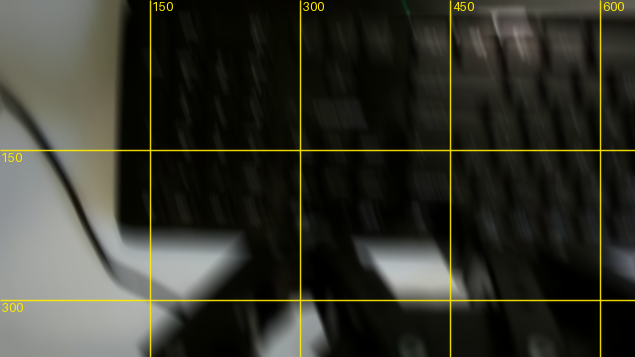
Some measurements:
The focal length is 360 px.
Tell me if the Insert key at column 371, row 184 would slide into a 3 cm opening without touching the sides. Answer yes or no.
yes
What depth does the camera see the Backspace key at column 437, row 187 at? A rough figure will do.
20 cm
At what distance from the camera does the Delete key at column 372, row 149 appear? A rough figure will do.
20 cm
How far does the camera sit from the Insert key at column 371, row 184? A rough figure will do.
20 cm
